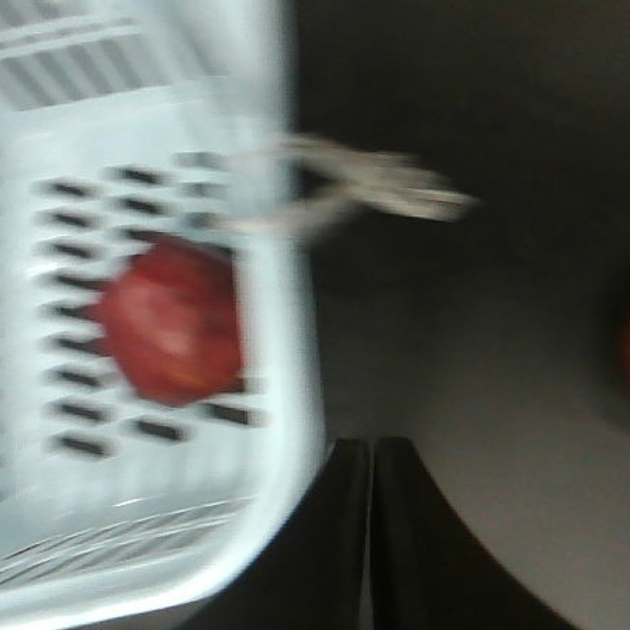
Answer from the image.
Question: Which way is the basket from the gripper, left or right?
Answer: left

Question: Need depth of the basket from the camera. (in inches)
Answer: 16.2

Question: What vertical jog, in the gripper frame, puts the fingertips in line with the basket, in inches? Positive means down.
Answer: -1.1

